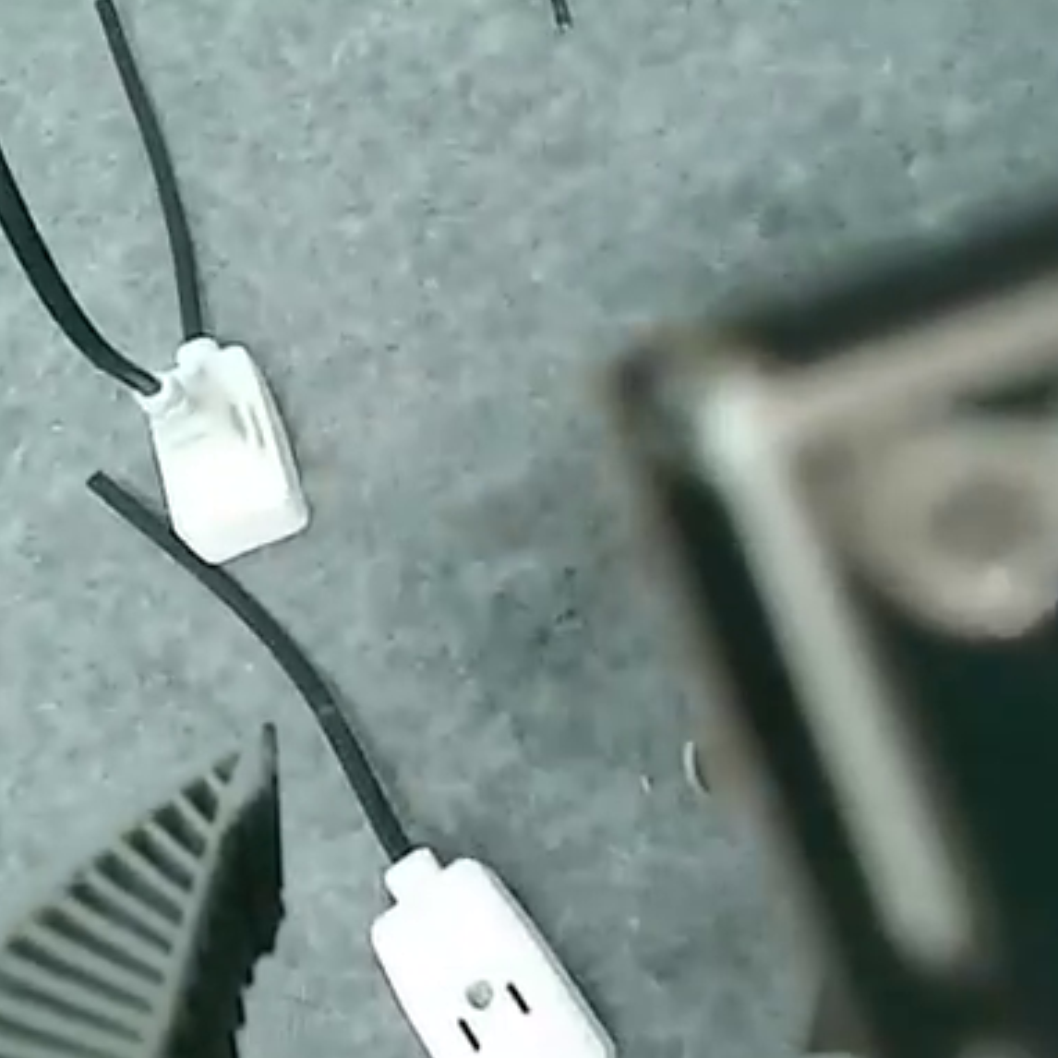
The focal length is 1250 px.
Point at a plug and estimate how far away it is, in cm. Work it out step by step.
Position in the image: (494, 1006)
Opposite edges: (414, 1027), (544, 943)
Size in the image = sqrt((544 - 414)**2 + (1027 - 943)**2) = 155 px
Actual size ~ 3.0 cm
Depth = focal length * actual size / size in the image = 1250 * 3.0 / 155 = 24.2 cm
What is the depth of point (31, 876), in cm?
29.4
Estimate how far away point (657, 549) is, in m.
0.280
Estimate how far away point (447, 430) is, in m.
0.303
